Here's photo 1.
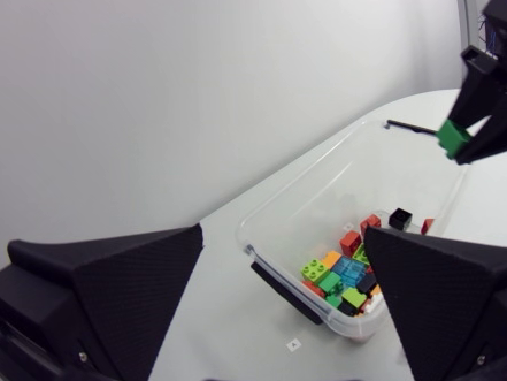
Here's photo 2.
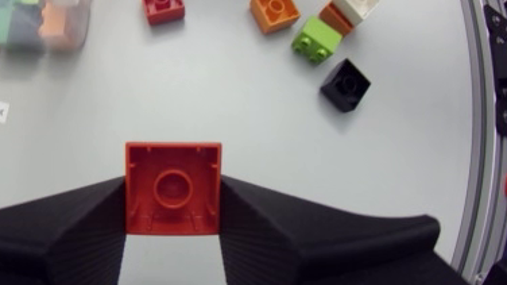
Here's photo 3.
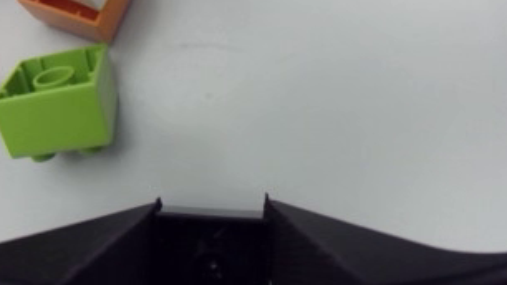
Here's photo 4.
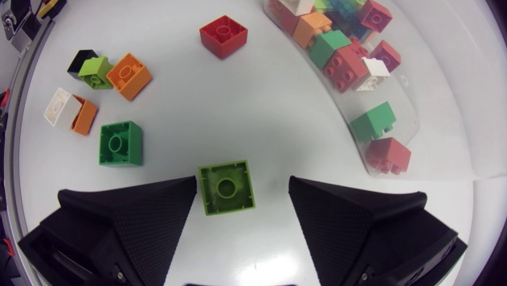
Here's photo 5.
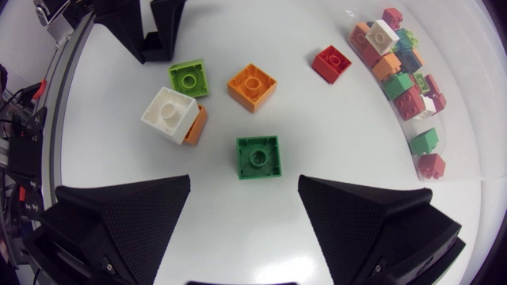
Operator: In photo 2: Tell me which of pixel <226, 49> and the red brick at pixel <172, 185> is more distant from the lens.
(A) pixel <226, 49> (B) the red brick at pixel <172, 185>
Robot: A
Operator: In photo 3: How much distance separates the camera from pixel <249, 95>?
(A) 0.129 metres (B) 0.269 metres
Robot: A
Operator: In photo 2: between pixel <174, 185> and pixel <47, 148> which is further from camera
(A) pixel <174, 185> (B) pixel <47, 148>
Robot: B
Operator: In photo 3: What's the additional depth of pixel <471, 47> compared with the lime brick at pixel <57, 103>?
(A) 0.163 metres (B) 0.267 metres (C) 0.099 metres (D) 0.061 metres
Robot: D
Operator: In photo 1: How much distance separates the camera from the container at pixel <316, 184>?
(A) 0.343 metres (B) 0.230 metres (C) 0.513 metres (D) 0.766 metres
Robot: A
